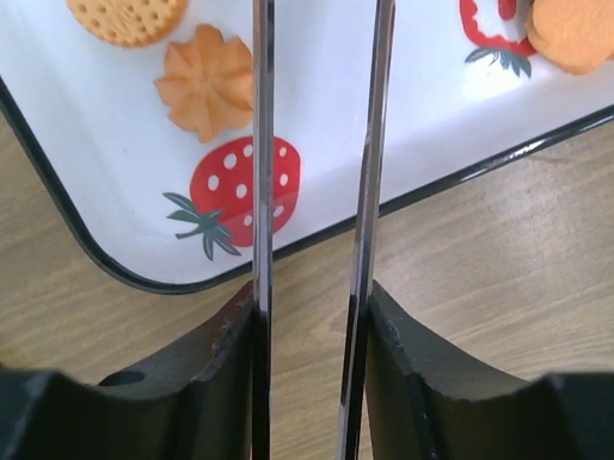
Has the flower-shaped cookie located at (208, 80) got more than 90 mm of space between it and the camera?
yes
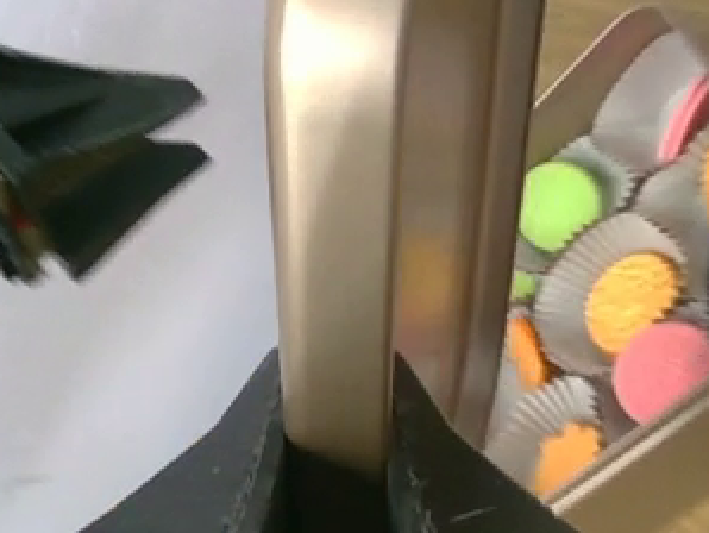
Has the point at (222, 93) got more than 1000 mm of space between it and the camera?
no
